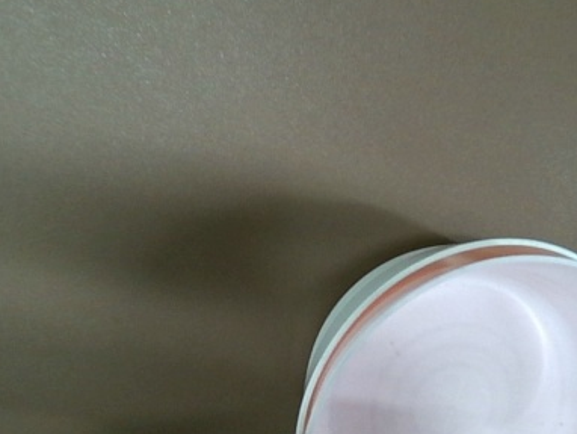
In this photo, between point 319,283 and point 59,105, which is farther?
point 319,283

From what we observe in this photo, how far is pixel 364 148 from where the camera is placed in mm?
200

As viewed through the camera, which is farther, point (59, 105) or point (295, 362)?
point (295, 362)

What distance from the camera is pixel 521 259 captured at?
15.2 centimetres

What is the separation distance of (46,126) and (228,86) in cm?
5.6

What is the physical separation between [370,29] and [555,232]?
10.3cm

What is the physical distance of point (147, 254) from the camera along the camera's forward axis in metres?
0.195

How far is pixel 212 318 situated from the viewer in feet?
0.662

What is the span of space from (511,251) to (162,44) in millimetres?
125

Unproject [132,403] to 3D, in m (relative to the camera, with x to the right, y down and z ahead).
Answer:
(-0.053, 0.064, 0.203)

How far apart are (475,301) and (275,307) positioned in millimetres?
69

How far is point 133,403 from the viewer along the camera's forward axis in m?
0.203

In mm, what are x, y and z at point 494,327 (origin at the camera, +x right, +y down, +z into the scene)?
(72, 38, 197)

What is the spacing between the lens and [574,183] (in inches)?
8.43

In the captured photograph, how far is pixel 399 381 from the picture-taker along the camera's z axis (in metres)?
0.199

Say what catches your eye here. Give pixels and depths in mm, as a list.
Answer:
- white bowl (375, 288): 178 mm

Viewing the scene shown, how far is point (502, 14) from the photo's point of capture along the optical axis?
19.9 centimetres
